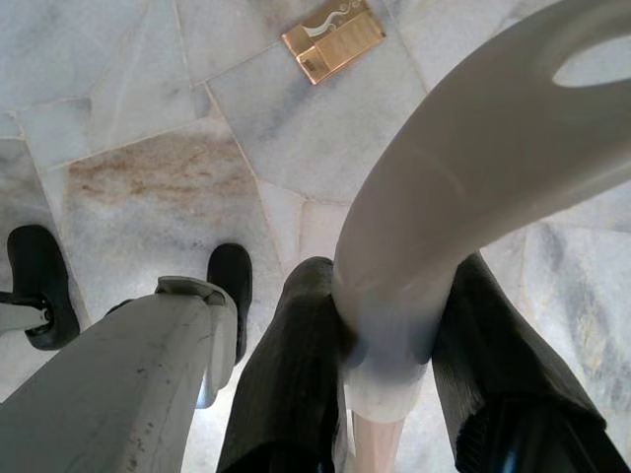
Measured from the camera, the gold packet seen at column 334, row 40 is 64 centimeters away.
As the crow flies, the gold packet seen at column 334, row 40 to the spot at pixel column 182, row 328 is 54 centimeters.
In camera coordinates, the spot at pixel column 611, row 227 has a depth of 73 centimeters.
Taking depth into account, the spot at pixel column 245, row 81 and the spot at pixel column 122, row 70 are 19 centimeters apart.
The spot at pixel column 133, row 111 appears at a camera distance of 63 centimeters.
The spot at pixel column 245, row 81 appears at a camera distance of 64 centimeters.
